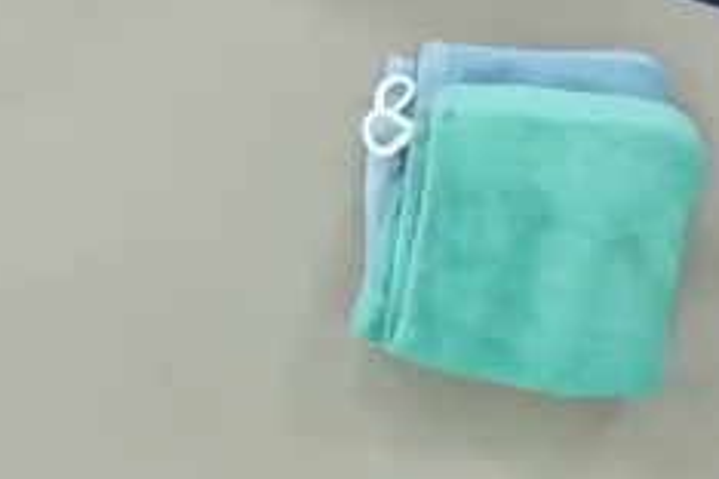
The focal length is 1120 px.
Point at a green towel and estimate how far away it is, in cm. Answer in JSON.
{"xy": [530, 259], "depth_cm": 60.5}
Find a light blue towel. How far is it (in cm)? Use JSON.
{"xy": [585, 72], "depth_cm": 67.8}
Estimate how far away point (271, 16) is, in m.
0.699
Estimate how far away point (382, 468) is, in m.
0.647
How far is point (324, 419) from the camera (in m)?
0.651
